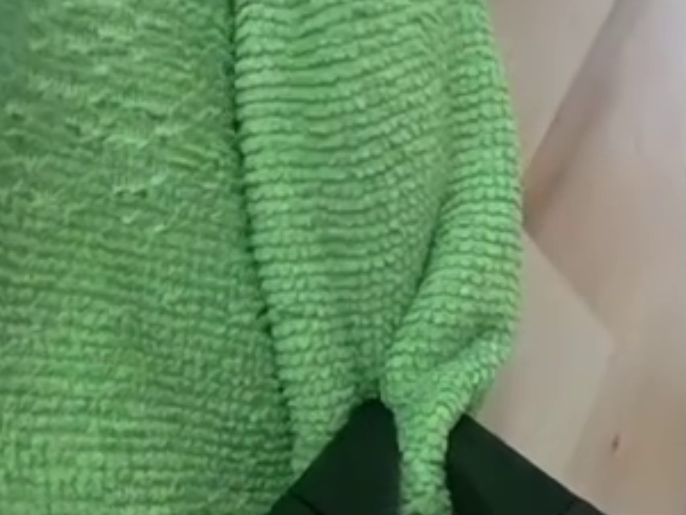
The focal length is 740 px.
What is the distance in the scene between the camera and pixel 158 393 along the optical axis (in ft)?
0.340

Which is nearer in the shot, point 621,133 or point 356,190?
point 356,190

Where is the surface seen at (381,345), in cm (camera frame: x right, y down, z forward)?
(0.6, 1.4, 11.6)

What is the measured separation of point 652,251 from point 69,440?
147 mm

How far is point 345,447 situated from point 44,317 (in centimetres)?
4.3

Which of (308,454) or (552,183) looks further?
(552,183)

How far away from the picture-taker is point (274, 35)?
0.114 metres

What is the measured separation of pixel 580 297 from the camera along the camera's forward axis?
0.166m

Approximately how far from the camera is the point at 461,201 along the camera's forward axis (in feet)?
0.402

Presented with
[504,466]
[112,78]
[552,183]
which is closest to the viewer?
[504,466]

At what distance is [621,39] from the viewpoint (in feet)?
0.596

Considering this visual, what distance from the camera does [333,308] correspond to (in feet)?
0.372

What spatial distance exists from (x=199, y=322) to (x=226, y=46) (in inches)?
1.65

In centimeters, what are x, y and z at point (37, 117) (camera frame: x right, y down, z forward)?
(-3.9, -1.8, 9.7)

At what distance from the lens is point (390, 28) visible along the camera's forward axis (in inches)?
4.64

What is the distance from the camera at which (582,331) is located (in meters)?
0.166

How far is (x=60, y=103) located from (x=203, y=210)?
24 mm

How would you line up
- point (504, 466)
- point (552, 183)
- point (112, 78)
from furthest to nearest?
point (552, 183) → point (112, 78) → point (504, 466)

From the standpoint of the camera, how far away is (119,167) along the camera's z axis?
0.103m

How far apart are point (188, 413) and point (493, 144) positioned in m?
0.067

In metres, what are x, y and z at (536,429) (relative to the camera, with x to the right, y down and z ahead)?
(0.041, 0.037, 0.154)

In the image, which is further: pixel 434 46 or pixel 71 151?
pixel 434 46

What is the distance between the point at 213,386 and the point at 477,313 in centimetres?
4.2
